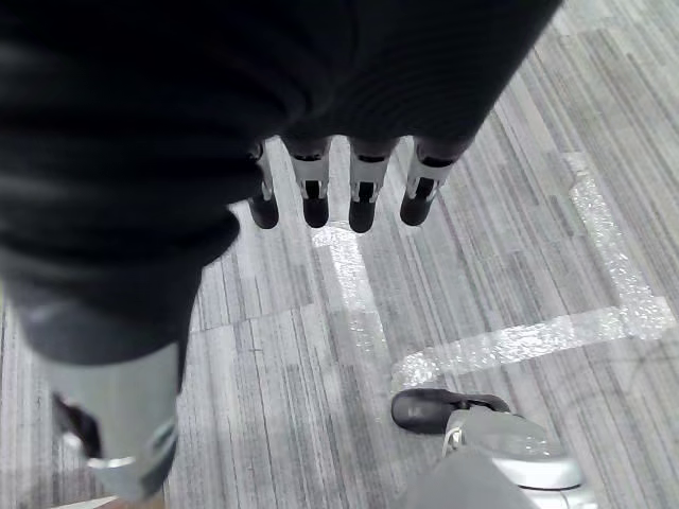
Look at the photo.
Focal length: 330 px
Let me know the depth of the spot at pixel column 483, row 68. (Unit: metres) 0.066
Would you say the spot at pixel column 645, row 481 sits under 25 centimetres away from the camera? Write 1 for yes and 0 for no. 0
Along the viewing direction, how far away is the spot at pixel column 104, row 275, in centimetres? 5.3
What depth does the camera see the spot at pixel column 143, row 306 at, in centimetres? 6.0
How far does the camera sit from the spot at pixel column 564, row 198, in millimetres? 628
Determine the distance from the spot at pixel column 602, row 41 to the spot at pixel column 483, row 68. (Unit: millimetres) 974
